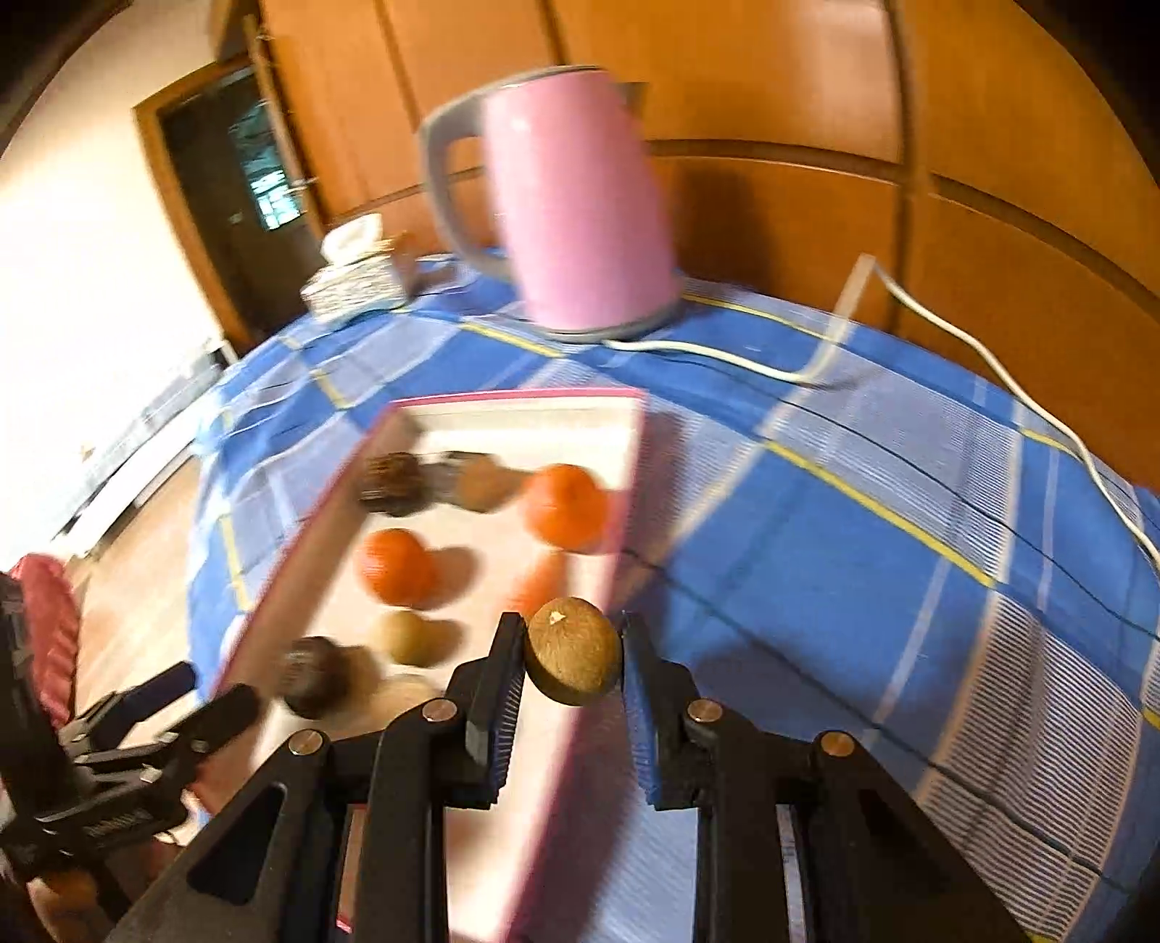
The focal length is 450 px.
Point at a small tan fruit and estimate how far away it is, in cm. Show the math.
Pixel: (573, 646)
Opposite edges: (532, 681), (609, 623)
Size in pixels = √((609 − 532)² + (681 − 623)²) = 96 px
Physical size ≈ 2.4 cm
Distance from the camera = focal length × physical size ÷ size in pixels = 450 × 2.4 ÷ 96 = 11.2 cm
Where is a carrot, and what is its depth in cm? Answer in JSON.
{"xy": [545, 581], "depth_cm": 19.9}
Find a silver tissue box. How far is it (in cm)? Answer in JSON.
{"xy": [380, 279], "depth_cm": 56.8}
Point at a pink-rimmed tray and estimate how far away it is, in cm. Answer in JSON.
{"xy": [312, 594], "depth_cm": 23.6}
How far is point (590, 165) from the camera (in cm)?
25.8
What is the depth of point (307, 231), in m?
3.159
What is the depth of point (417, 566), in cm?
20.5
